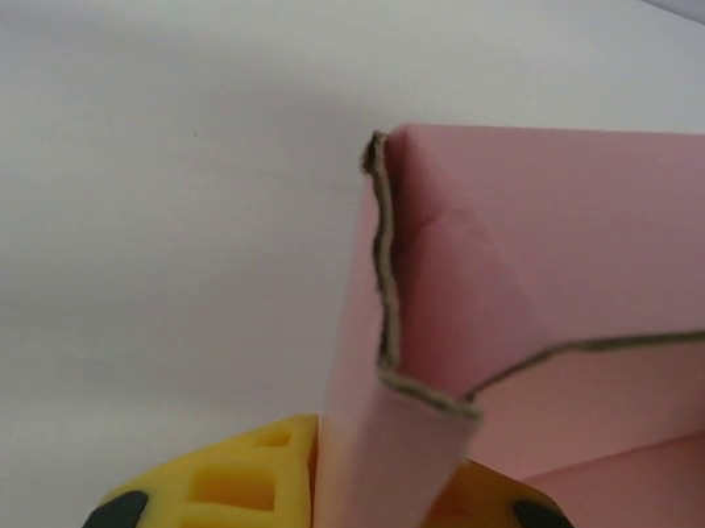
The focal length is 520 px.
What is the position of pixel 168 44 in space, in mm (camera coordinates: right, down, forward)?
(-100, -119, 272)

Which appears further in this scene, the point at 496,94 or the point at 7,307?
the point at 496,94

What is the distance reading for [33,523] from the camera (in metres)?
0.176

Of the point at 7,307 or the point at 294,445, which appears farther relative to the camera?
the point at 7,307

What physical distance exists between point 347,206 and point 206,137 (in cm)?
8.1

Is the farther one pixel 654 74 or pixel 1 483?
pixel 654 74

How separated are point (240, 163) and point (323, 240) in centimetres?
5.8

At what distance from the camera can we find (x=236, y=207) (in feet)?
0.826

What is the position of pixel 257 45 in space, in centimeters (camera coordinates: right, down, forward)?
(-5.5, -12.7, 29.5)

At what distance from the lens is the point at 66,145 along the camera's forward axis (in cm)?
23.0

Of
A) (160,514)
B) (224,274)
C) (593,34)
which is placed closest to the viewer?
(160,514)

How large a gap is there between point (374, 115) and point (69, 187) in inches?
6.80

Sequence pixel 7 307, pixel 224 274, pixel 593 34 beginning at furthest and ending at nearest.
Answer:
pixel 593 34 → pixel 224 274 → pixel 7 307

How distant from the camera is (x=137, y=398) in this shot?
0.667 ft

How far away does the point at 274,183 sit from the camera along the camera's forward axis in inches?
10.43

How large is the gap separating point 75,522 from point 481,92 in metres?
0.330

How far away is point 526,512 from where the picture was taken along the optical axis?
62mm

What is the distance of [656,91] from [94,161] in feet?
1.447

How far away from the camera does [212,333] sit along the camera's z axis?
22.5cm

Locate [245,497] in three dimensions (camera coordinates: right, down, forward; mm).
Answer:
(-15, 32, 72)

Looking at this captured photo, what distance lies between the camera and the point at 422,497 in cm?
7.1

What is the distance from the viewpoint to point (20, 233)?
8.22 inches

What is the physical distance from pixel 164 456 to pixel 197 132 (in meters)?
0.154
